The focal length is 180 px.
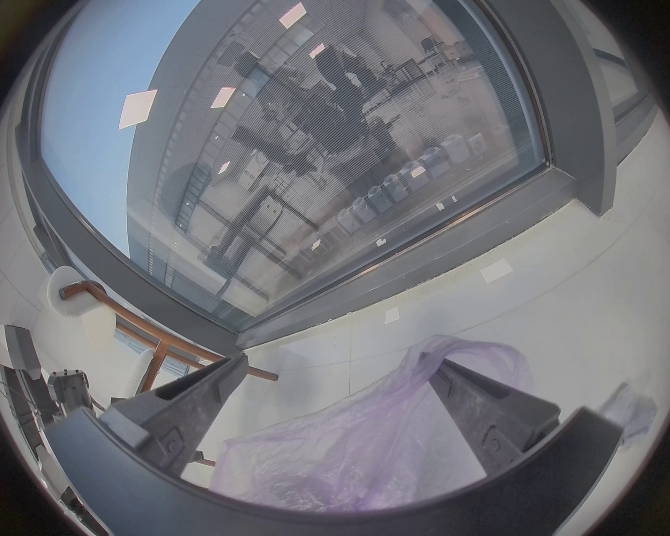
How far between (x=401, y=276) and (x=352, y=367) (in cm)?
24.2

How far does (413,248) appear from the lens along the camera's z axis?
414 millimetres

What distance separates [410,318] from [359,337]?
0.443 ft

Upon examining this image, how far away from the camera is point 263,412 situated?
47.5 centimetres

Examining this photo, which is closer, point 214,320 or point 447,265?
point 447,265

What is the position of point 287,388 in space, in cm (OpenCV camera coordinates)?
(-14.2, 36.2, 48.0)

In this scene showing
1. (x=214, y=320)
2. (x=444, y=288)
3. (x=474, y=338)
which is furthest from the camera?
(x=214, y=320)

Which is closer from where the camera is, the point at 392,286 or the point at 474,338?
the point at 474,338

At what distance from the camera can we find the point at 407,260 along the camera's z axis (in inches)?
16.04

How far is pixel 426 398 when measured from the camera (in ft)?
0.800

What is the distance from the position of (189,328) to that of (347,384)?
2.695 feet

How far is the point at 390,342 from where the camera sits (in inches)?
14.36

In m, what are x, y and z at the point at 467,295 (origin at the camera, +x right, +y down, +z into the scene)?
(0.262, 0.051, 0.303)

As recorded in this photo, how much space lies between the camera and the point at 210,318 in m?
0.813

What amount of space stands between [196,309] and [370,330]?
2.843 ft

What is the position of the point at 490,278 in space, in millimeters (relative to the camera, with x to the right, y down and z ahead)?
(305, 18, 282)

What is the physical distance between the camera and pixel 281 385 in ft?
1.665

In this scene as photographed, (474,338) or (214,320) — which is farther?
(214,320)

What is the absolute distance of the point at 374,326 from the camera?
0.421 meters

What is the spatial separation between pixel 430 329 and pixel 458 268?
15.0cm

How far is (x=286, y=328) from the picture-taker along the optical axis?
2.060 ft

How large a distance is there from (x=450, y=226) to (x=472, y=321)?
0.213 metres

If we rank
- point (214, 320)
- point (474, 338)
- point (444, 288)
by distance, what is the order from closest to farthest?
point (474, 338)
point (444, 288)
point (214, 320)
